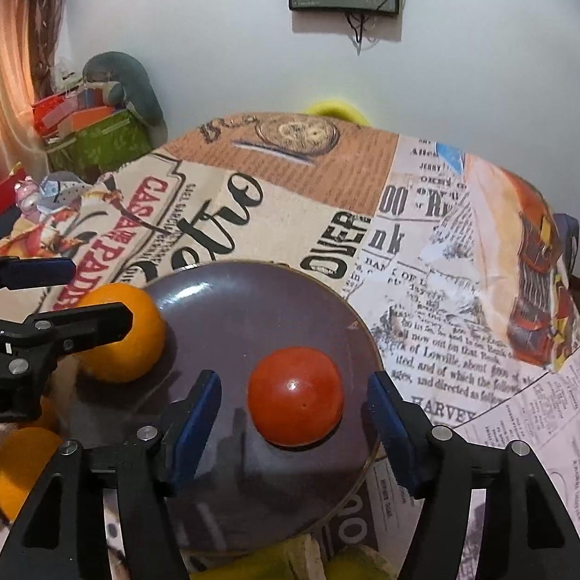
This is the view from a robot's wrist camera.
Would you mind estimating how wide the red tomato is in millimetres?
about 45 millimeters
Compute the depth of the red tomato in camera coordinates. Report lengths in millimetres.
about 121 millimeters
